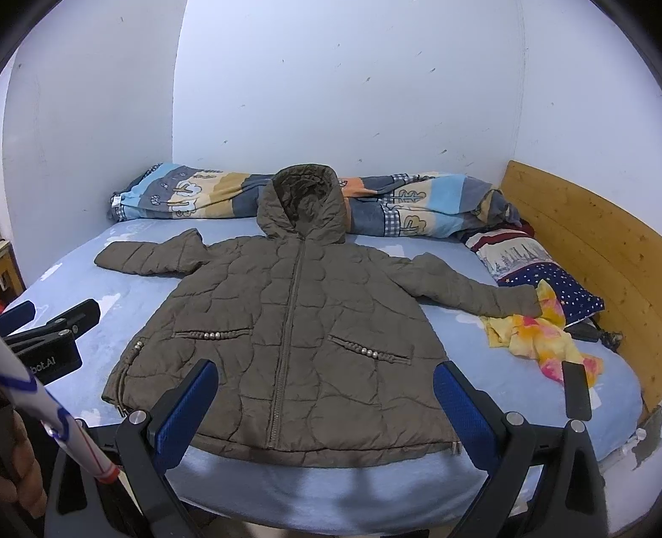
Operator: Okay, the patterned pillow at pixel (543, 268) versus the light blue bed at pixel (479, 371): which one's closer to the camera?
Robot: the light blue bed
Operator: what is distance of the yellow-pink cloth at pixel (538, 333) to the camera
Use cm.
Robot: 39.5 cm
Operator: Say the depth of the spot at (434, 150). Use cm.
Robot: 119.2 cm
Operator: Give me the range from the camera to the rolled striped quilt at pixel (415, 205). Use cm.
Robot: 90.1 cm
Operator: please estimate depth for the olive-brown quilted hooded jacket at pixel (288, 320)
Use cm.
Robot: 40.9 cm
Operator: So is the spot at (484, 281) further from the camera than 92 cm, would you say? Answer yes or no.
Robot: no
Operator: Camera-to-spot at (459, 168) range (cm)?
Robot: 121.7 cm
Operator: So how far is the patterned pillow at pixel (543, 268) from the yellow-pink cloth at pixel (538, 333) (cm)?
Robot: 32.9 cm
